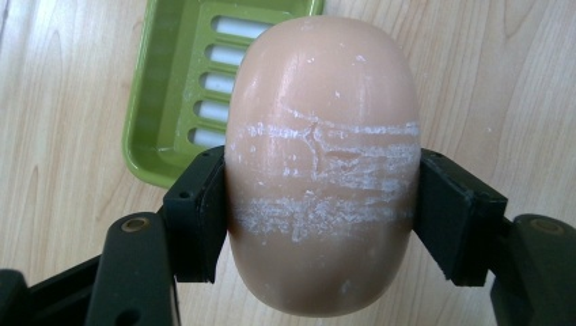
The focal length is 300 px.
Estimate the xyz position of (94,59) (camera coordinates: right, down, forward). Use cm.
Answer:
(-13.3, -7.2, 20.1)

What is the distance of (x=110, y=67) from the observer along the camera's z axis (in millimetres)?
199

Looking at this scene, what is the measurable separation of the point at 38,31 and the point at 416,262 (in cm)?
29.7

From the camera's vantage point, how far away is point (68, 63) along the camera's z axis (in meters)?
0.20

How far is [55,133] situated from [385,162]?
9.28 inches

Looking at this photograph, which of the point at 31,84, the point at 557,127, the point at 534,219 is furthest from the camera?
the point at 31,84

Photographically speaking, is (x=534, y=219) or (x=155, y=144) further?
(x=155, y=144)

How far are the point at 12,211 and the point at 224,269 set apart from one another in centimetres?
16.9

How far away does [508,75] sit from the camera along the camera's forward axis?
0.529 feet

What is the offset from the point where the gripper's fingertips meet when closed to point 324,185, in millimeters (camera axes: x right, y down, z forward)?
(-1, -2, -43)

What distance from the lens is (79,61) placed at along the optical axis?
203 mm

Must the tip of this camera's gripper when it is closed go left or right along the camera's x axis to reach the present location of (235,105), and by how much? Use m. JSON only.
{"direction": "left", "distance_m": 0.023}

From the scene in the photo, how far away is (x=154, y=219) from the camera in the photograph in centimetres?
7.0

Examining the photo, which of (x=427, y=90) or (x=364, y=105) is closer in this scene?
(x=364, y=105)

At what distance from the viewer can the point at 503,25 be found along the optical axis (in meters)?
0.16

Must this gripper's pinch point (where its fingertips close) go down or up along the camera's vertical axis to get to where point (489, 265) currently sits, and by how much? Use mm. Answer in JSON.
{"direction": "down", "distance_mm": 17}

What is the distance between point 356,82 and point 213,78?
0.13 metres

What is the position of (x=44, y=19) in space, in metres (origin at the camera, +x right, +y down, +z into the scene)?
(-0.171, -0.101, 0.206)

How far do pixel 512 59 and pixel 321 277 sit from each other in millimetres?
167

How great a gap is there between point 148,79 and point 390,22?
0.14m

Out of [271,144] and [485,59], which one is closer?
[271,144]

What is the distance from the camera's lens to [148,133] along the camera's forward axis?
168mm

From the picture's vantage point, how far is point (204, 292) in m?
0.20

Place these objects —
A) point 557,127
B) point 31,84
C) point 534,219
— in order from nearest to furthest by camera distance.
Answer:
point 534,219 → point 557,127 → point 31,84

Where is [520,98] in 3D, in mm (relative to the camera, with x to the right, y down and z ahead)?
(128, -36, 161)

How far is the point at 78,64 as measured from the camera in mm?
203

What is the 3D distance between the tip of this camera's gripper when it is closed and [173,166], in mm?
96
